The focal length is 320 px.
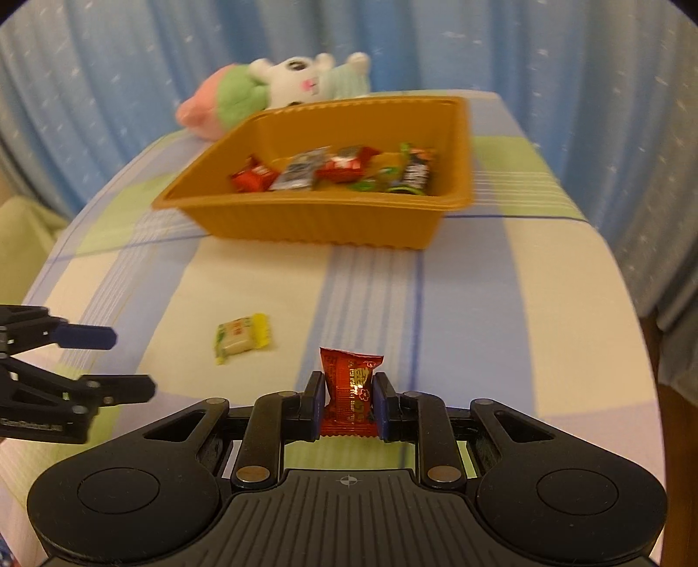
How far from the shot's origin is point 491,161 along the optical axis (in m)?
0.317

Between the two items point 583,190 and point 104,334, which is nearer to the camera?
point 104,334

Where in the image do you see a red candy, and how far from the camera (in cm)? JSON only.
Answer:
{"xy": [350, 393], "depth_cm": 13.7}

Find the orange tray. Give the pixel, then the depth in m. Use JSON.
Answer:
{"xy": [304, 226], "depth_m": 0.253}

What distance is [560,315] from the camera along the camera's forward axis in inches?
7.64

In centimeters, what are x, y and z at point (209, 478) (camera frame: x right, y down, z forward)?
(-2.7, 3.4, 5.3)

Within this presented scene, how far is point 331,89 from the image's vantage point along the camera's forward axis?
0.414 metres

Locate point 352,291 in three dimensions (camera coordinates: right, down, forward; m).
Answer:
(0.003, -0.008, 0.242)

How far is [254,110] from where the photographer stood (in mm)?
429

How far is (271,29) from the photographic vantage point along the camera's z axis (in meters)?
0.451

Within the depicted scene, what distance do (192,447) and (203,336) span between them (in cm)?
19.6

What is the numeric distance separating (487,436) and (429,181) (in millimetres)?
264

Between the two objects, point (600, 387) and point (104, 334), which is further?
point (104, 334)

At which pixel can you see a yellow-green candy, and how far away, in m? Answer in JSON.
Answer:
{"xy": [241, 336], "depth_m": 0.221}

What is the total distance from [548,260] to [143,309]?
364mm

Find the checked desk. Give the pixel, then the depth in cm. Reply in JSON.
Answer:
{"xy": [502, 314], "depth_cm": 20.5}

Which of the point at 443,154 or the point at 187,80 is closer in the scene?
the point at 443,154

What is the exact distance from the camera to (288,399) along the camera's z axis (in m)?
0.093

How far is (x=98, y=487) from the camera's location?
0.042m

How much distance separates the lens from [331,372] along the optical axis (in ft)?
0.471

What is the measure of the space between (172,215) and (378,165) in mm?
267
